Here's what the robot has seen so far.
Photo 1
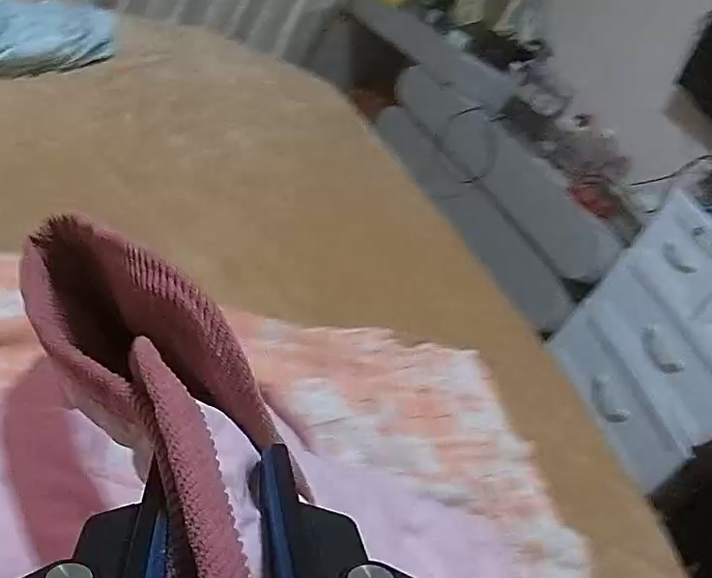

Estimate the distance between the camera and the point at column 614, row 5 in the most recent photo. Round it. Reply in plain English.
The camera is 2.0 meters from the point at column 614, row 5 in the most recent photo.
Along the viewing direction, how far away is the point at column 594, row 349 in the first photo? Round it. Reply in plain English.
Maybe 1.5 meters.
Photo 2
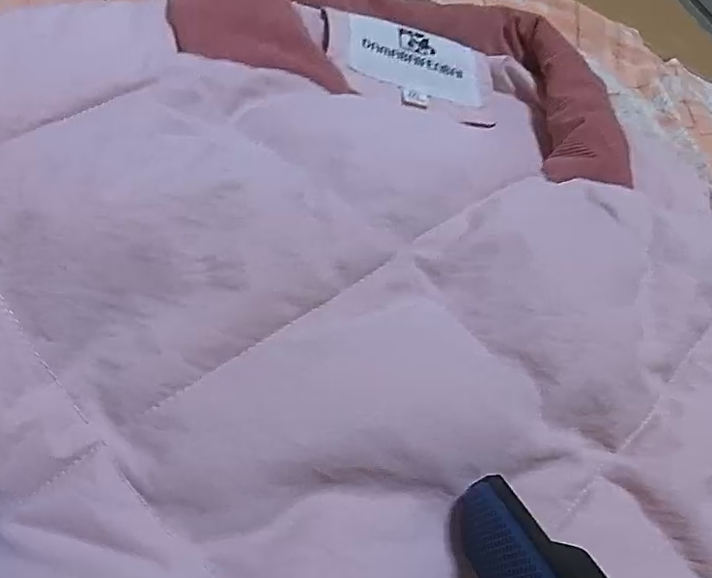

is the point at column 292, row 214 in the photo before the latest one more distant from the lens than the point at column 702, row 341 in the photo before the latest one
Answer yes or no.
No
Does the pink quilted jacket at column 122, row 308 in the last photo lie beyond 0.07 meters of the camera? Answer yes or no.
Yes
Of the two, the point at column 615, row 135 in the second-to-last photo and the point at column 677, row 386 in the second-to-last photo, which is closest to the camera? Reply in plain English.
the point at column 677, row 386 in the second-to-last photo
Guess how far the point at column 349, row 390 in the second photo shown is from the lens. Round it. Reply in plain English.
Approximately 0.1 meters.
